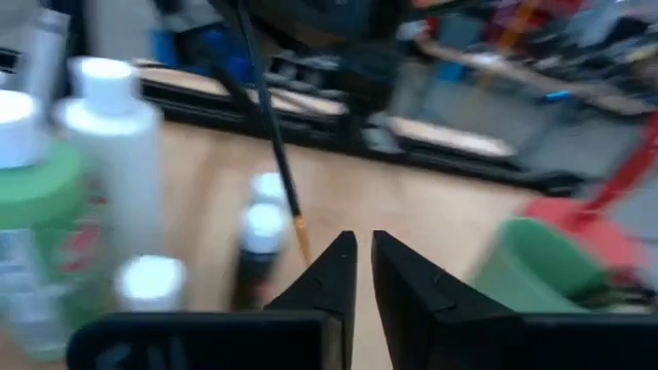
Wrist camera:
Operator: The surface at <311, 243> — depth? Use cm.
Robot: I'd estimate 33.8 centimeters.
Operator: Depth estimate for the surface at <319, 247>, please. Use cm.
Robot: 33.7 centimeters.
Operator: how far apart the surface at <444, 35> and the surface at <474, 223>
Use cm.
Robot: Roughly 172.1 centimeters in a straight line.
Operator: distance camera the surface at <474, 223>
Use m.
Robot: Looks like 0.449 meters.
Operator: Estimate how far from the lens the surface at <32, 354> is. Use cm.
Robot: Somewhere near 19.4 centimeters.
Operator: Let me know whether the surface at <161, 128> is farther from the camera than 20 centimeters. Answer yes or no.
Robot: yes
